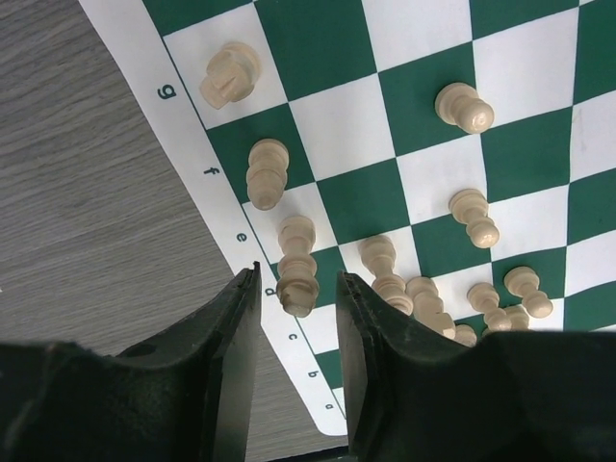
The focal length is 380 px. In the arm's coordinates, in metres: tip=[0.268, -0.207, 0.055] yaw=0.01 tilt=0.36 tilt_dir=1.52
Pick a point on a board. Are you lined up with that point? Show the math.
Board: at (356, 69)
Going straight down, the gripper lands at: (300, 279)
Offset right in the image: about 0.023 m
Offset up in the image: about 0.073 m
Image right, in the arm's axes = (cos(yaw), sin(yaw)) = (cos(0.01), sin(0.01)) = (1.000, 0.010)
Image up, in the arm's axes = (-sin(yaw), cos(yaw)) = (-0.010, 1.000)
Move = offset right * image right + offset up * image up = 0.023 * (1.000, 0.010) + 0.073 * (-0.010, 1.000) = (0.022, 0.073) m
Goal = tip + move = (0.268, -0.207) + (0.022, 0.073) = (0.290, -0.134) m
Length of the move = sqrt(0.022^2 + 0.073^2) = 0.076 m
Lined up (within 0.02 m)? 0.076 >= 0.02, so no
